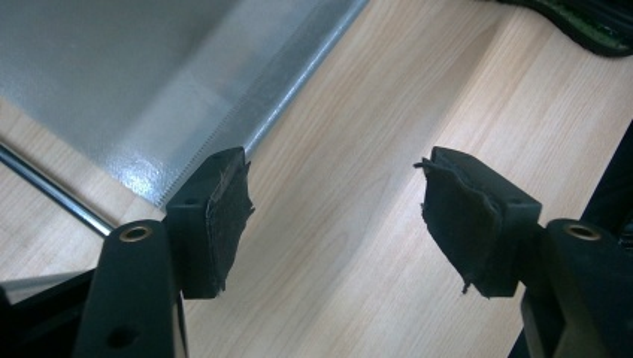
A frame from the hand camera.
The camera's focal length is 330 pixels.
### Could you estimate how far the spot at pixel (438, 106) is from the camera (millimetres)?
226 millimeters

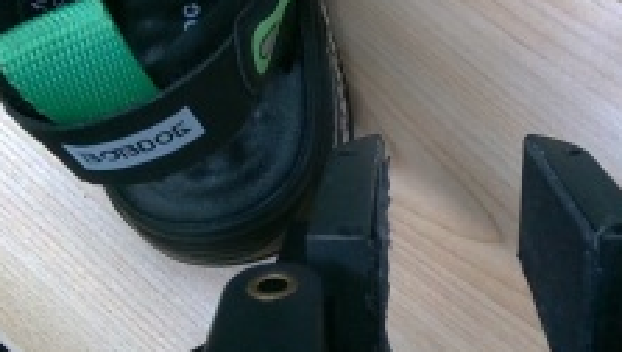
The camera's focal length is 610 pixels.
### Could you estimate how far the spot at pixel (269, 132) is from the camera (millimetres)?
166 millimeters

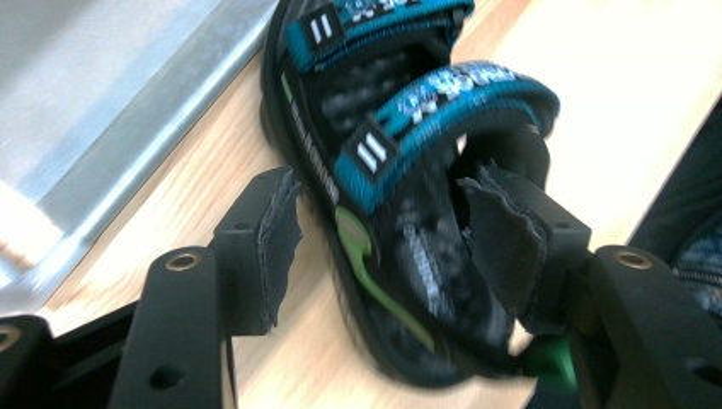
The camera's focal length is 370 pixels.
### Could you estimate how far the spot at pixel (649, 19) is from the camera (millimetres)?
206 millimeters

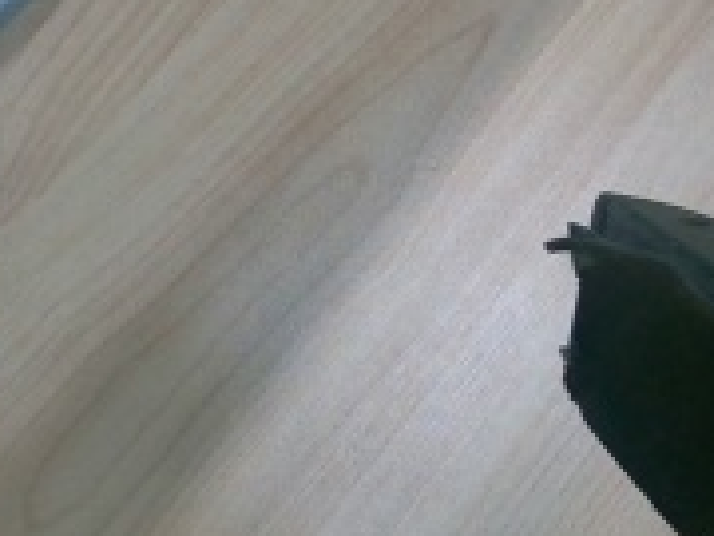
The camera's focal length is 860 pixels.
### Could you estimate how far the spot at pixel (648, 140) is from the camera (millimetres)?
219 millimeters

